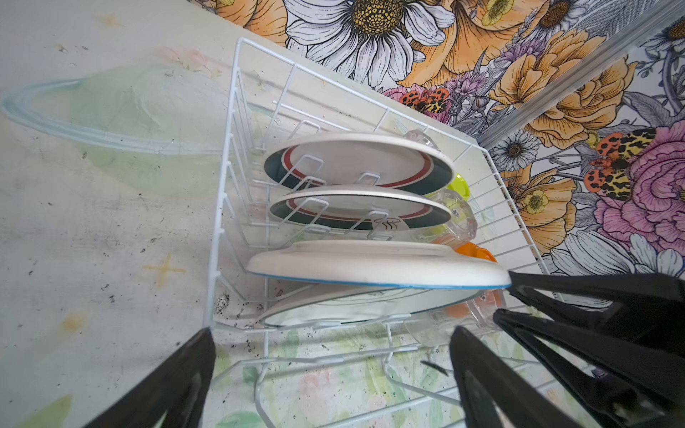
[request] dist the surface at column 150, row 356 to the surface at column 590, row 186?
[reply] 90.7 cm.
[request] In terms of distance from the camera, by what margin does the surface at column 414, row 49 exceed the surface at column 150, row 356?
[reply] 35.3 cm.
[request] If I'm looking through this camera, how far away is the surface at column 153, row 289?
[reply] 21.1 cm.
